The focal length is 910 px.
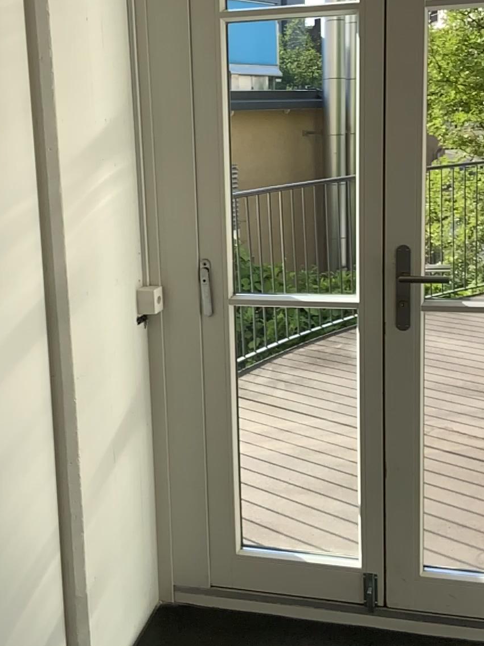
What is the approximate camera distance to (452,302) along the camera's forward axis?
2.45 metres

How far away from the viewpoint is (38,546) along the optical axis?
2125mm

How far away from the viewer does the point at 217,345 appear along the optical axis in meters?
2.64

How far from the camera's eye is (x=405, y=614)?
105 inches

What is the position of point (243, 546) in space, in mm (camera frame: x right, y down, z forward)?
(2, 675, 2794)

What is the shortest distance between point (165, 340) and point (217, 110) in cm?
67

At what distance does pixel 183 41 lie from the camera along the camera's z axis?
8.04 feet

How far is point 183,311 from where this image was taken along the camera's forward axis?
2.63 m

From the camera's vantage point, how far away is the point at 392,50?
7.67ft

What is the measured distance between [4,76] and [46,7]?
224 millimetres

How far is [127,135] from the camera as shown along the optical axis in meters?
2.48

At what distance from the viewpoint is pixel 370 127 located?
2.40 metres

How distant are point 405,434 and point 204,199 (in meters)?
0.86

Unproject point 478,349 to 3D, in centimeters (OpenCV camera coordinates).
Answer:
(63, 7, 245)

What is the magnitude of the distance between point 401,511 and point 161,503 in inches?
27.8

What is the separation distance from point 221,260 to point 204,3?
27.8 inches

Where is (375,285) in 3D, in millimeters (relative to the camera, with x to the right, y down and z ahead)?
(364, -103, 2498)
